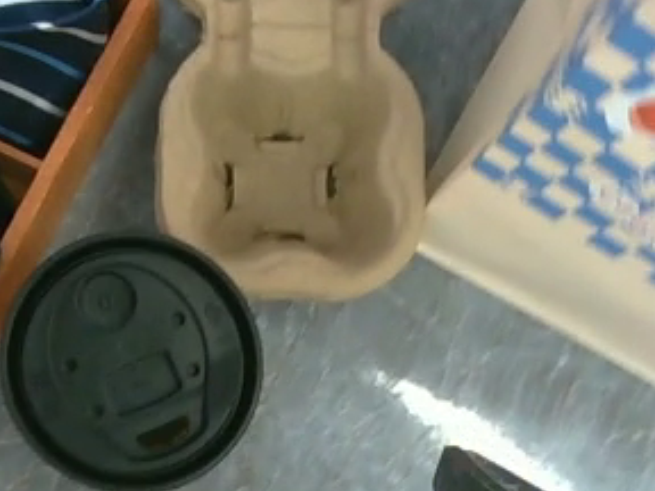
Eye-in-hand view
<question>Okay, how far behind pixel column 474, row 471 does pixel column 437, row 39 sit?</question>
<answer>approx. 0.306 m</answer>
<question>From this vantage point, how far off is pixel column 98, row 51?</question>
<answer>approx. 0.357 m</answer>
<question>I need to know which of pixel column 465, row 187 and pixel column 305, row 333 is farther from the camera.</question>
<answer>pixel column 305, row 333</answer>
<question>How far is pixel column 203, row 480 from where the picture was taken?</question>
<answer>approx. 0.377 m</answer>
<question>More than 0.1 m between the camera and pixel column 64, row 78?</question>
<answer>yes</answer>
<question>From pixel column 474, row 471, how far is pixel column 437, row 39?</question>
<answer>approx. 0.332 m</answer>
